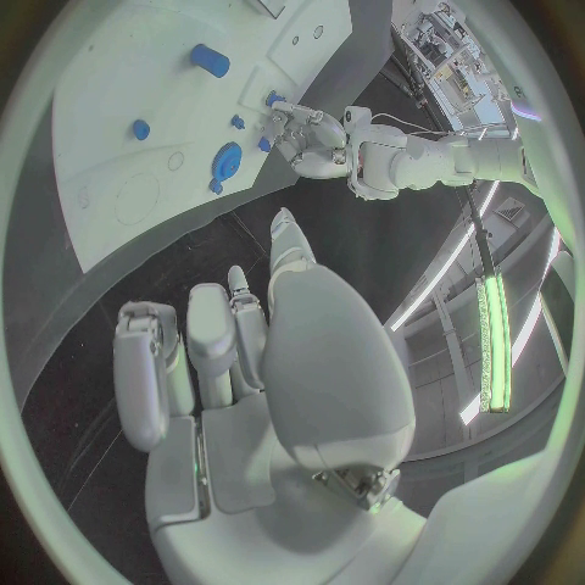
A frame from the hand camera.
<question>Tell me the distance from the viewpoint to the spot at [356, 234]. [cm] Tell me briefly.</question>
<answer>About 100.3cm.</answer>
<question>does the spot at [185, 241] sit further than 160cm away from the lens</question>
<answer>No.</answer>
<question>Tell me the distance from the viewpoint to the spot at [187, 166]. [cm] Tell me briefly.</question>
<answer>Somewhere near 18.0cm.</answer>
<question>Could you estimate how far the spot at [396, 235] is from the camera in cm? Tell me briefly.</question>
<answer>That's 97.1cm.</answer>
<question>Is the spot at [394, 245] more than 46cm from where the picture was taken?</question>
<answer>Yes.</answer>
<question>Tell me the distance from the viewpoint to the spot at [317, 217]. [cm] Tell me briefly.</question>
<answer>The depth is 98.7cm.</answer>
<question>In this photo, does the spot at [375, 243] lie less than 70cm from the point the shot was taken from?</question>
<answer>No.</answer>
